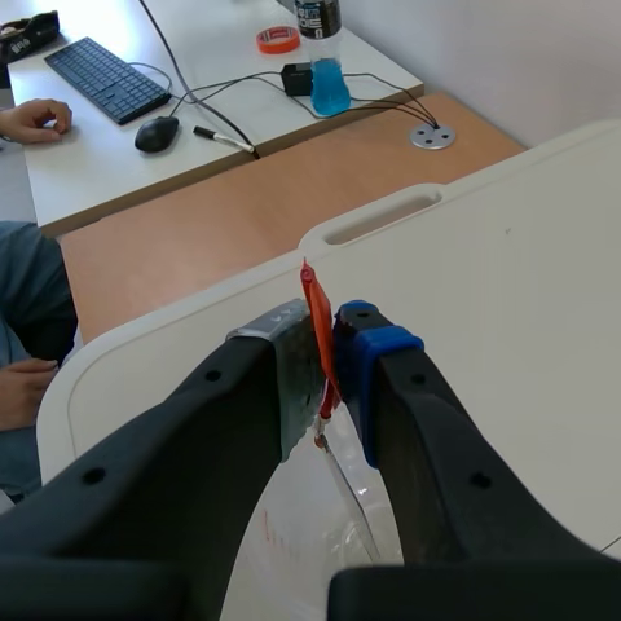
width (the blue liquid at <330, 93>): 5.7 centimeters
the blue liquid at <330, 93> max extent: 9.3 centimeters
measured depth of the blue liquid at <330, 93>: 88.8 centimeters
